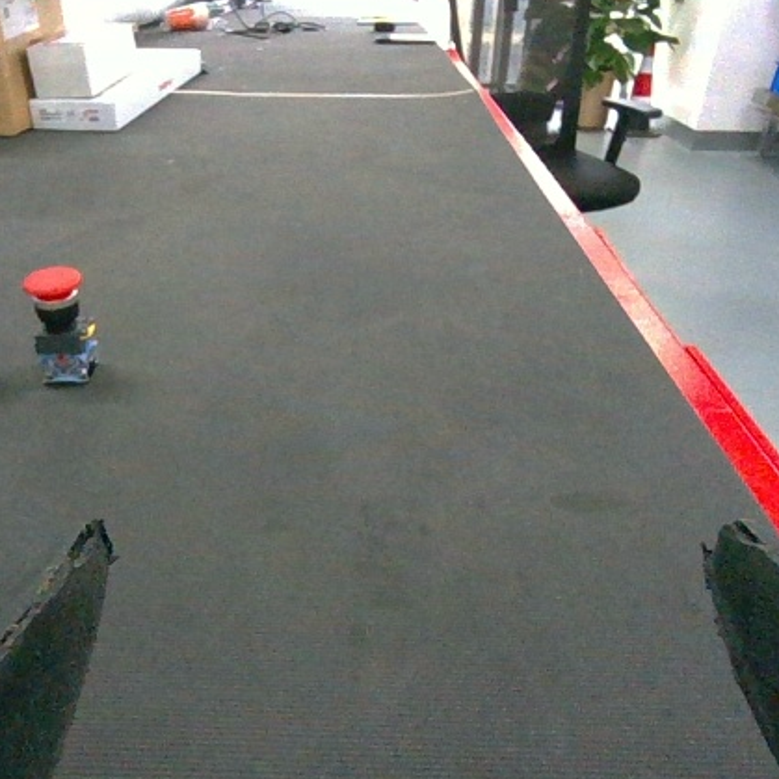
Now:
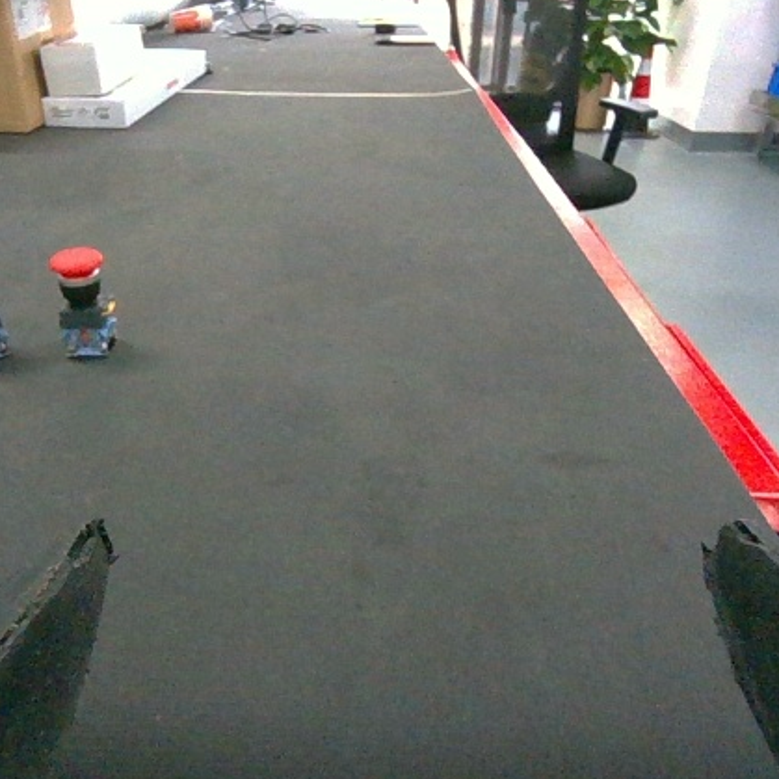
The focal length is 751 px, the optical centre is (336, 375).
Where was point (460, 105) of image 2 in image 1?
[461, 105]
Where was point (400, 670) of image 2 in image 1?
[403, 756]
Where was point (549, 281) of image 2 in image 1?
[558, 297]
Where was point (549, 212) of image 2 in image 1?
[556, 221]
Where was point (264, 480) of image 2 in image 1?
[254, 526]
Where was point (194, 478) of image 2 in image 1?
[177, 524]
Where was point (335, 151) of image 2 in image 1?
[333, 155]
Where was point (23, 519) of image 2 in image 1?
out of view
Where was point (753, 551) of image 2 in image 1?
on the gripper
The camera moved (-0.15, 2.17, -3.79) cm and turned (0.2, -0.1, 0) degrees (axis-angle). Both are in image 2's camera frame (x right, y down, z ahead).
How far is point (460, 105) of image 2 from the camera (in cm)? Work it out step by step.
Same point in image 1: (461, 105)
Lens distortion: small
Corrected for the turn = (461, 105) rotated by (-0.2, 0.1, 0) degrees = (462, 108)
Parallax in y = 108 - 105 = 3 px, too small to triangulate
Depth by eye ~ 139.0 cm
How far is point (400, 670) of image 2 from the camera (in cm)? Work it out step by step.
Same point in image 1: (403, 756)
Lens distortion: small
Corrected for the turn = (403, 756) rotated by (-0.2, 0.1, 0) degrees = (404, 759)
Parallax in y = 759 - 670 = 89 px
Pixels from centre = 759 - 375 = 384 px
Depth = (focal length * move down - pixels from centre * move ahead) / parallax = (751 * 2.17 - 384 * (-3.79)) / 89 = (1629.67 - (-1455.36)) / 89 = 3085.03 / 89 = 34.7 cm
